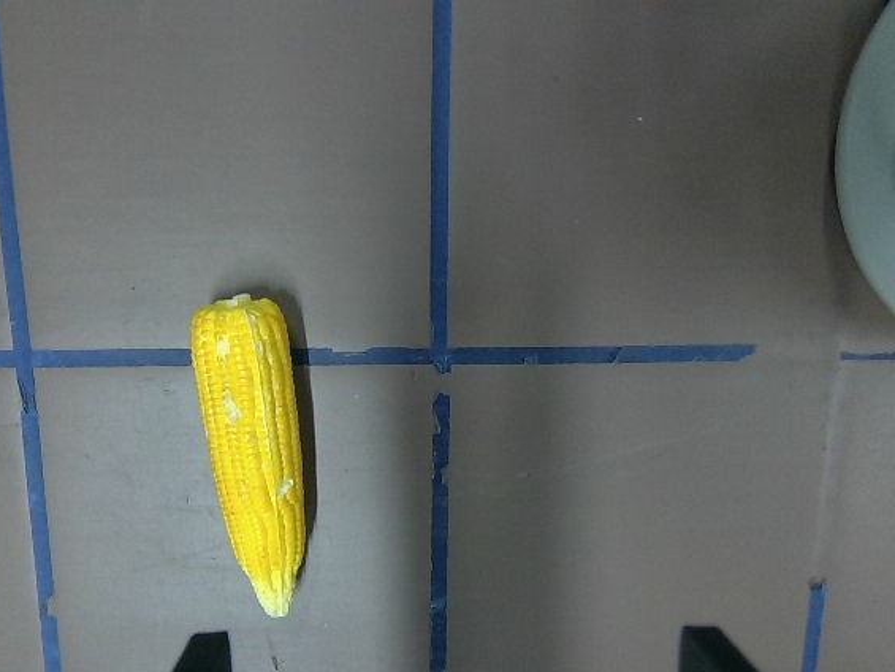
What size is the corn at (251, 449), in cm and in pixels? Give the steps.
Actual size: about 18.1 cm
Edges: (233, 299), (273, 615)
Size in pixels = sqrt((273 - 233)^2 + (615 - 299)^2) = 319 px
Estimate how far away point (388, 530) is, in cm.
44.5
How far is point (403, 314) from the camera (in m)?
0.419
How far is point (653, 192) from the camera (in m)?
0.410
